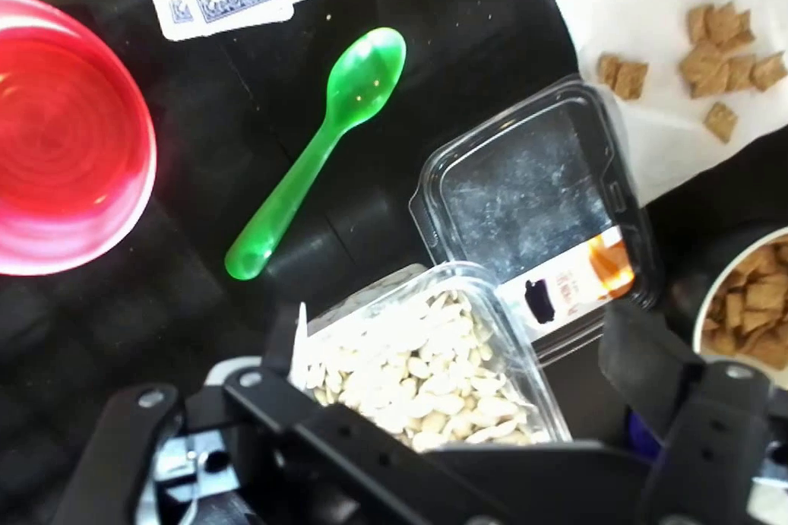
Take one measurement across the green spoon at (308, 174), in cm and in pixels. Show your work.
Actual size ≈ 16.1 cm
Opposite edges: (249, 280), (392, 28)
Size in pixels = sqrt((392 - 249)^2 + (280 - 28)^2) = 290 px
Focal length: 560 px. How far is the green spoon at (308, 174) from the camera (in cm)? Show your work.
Depth = focal length * actual size / size in pixels = 560 * 16.1 / 290 = 31.1 cm
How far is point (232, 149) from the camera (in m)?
0.30
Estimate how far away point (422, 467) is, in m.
0.08
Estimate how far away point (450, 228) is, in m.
0.34
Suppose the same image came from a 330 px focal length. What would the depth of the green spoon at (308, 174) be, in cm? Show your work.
Depth = focal length * actual size / size in pixels = 330 * 16.1 / 290 = 18.3 cm
